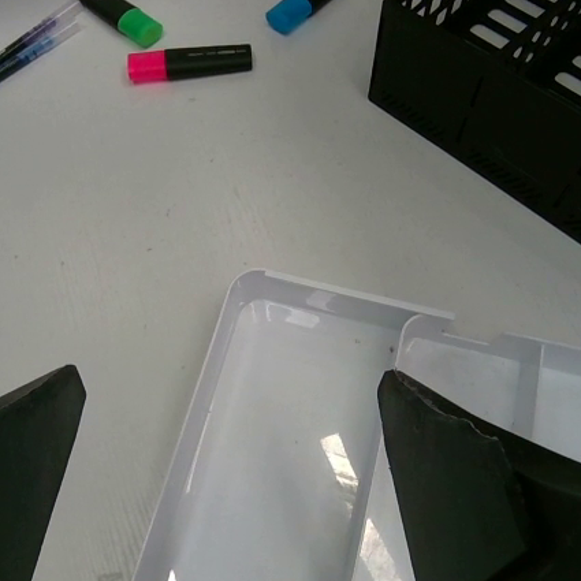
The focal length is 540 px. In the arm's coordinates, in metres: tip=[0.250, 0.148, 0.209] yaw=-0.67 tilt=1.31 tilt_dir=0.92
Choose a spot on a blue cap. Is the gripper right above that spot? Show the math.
Blue cap: at (293, 11)
Going straight down, the gripper lands at: (257, 480)
Error right in the image ≈ 0.030 m
Error up in the image ≈ 0.385 m
Image right, in the arm's axes = (cos(yaw), sin(yaw)) = (cos(-0.67), sin(-0.67)) = (0.784, -0.621)
Image up, in the arm's axes = (-sin(yaw), cos(yaw)) = (0.621, 0.784)
Move = error right × image right + error up × image up = 0.030 × (0.784, -0.621) + 0.385 × (0.621, 0.784) = (0.263, 0.283) m
New position = tip + move = (0.250, 0.148) + (0.263, 0.283) = (0.513, 0.431) m
Length of the move = √(0.263² + 0.283²) = 0.386 m
Lined up (within 0.02 m)? 0.386 ≥ 0.02, so no
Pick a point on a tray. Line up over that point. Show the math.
Tray: at (276, 544)
Going straight down, the gripper lands at: (257, 480)
Error right in the image ≈ 0.012 m
Error up in the image ≈ -0.036 m
Image right, in the arm's axes = (cos(yaw), sin(yaw)) = (cos(-0.67), sin(-0.67)) = (0.784, -0.621)
Image up, in the arm's axes = (-sin(yaw), cos(yaw)) = (0.621, 0.784)
Move = error right × image right + error up × image up = 0.012 × (0.784, -0.621) + (-0.036) × (0.621, 0.784) = (-0.013, -0.036) m
New position = tip + move = (0.250, 0.148) + (-0.013, -0.036) = (0.237, 0.112) m
Length of the move = √((-0.013)² + (-0.036)²) = 0.038 m
Lined up to begin with (within 0.02 m)? 0.038 ≥ 0.02, so no
